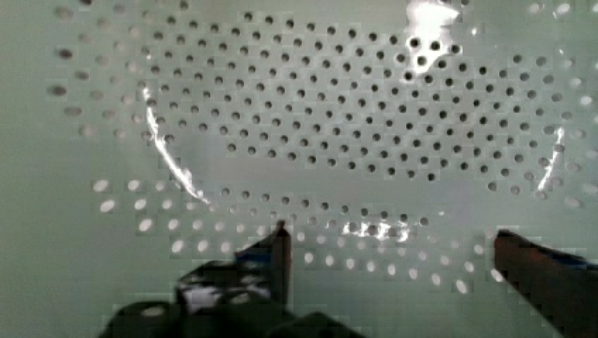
How far apart are the surface at (162,55) and the dotted bowl @ (339,127) in real space, point to point in centimetres? A rough figure will do.

8 cm.

i need the depth for the dotted bowl @ (339,127)
(Unit: centimetres) A rough figure will do.

18 cm.

I need to know if the surface at (162,55) is closer than 10 cm to the camera.

Nope.

How far away does the surface at (154,273) sit from the point where this was shot in centimetres? A rough figure will do.

19 cm.

how far is the surface at (576,295) from the surface at (195,192) in real life
(Unit: centimetres) A rough figure will do.

14 cm.

